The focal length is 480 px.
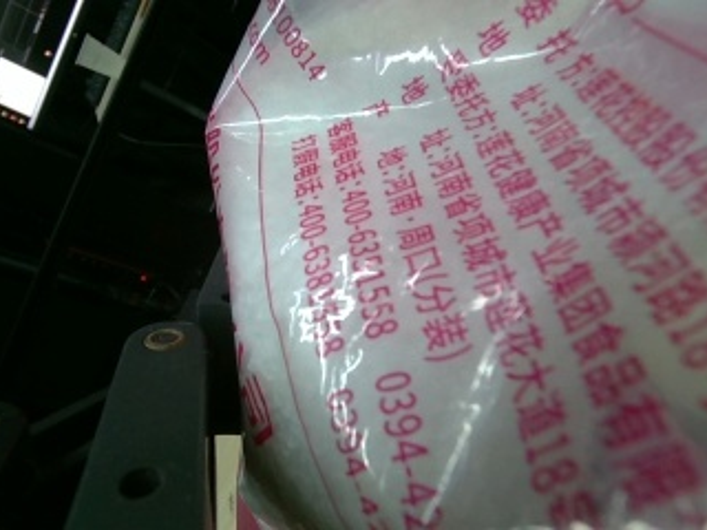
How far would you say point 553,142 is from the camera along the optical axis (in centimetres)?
7.0

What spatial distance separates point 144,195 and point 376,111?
1.574m

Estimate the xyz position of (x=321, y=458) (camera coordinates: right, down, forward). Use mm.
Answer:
(-5, 27, 66)

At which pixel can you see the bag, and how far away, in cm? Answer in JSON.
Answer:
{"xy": [533, 266], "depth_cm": 6.3}

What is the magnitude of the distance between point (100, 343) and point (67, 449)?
1500 millimetres

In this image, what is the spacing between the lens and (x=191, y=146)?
174.3 centimetres

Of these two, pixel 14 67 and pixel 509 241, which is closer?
pixel 509 241

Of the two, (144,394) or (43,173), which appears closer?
(144,394)

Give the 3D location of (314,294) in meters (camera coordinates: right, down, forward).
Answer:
(-0.006, 0.005, 0.073)

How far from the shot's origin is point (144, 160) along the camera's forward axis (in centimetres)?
174.7

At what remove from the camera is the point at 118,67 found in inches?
47.59

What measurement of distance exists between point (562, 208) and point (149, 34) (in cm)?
132.9

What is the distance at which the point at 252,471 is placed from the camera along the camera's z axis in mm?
78

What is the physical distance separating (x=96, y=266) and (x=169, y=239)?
33.6 cm

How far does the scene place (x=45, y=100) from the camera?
153.7 cm

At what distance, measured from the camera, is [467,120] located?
0.078 metres

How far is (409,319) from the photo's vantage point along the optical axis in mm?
66

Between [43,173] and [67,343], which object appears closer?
[67,343]
